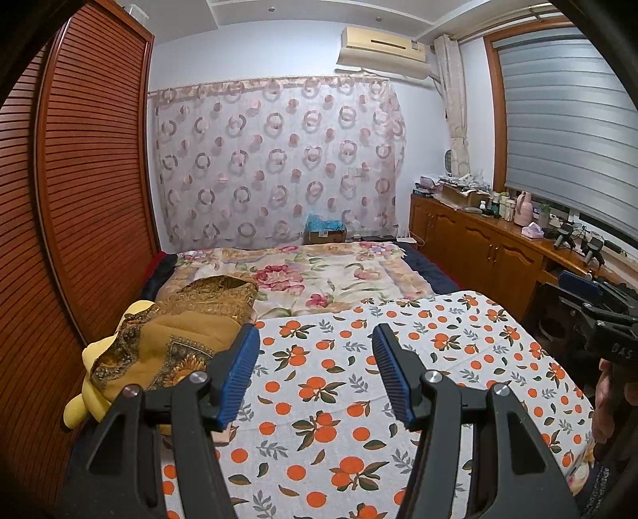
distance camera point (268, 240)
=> It's roughly 217.6 centimetres from the lens.
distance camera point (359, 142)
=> It's roughly 195.2 centimetres from the lens.
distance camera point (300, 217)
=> It's roughly 215.1 centimetres from the lens.
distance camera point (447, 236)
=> It's roughly 178.4 centimetres from the lens.
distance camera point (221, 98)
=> It's roughly 160.0 centimetres from the lens.
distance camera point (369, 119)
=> It's roughly 187.6 centimetres from the lens.
